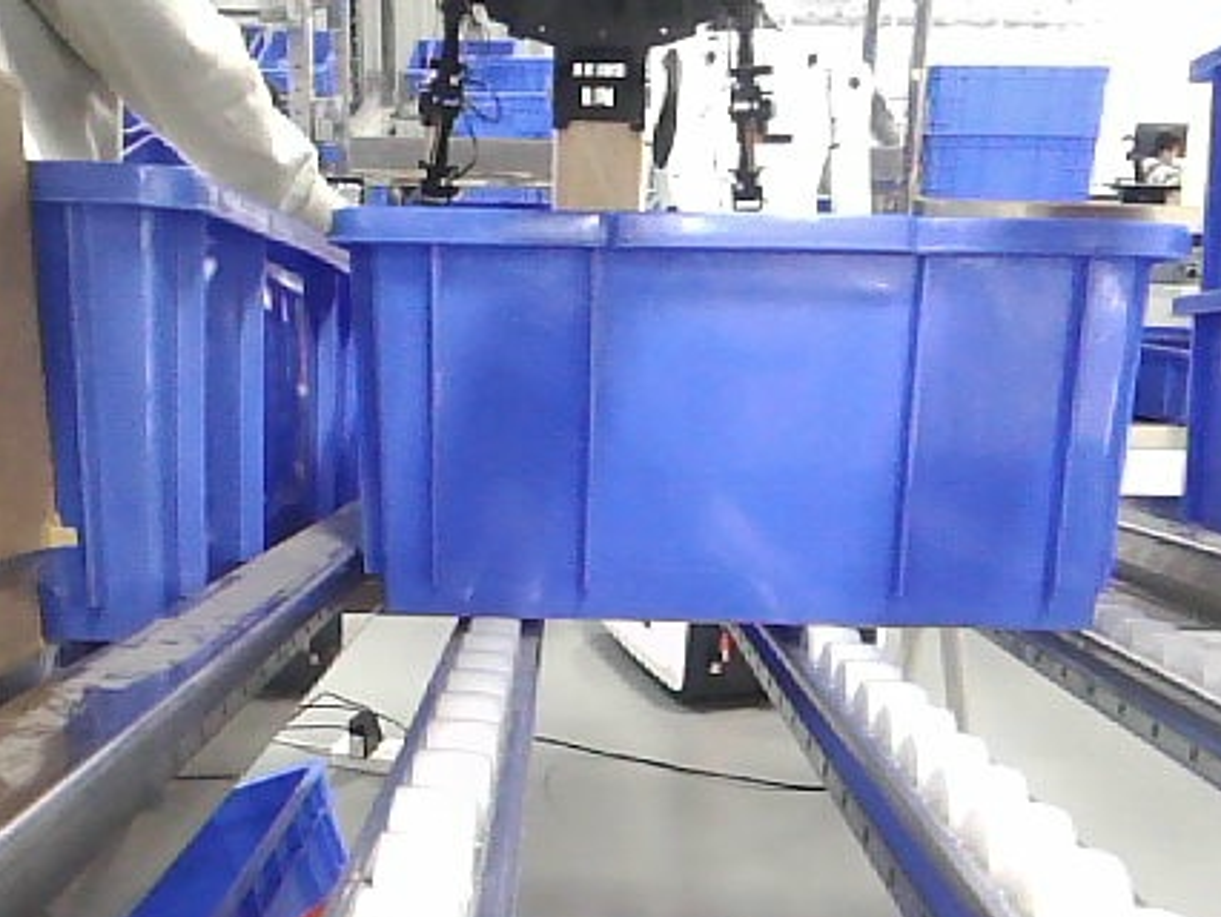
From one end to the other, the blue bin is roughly 32 centimeters.
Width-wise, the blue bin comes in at 17 centimeters.
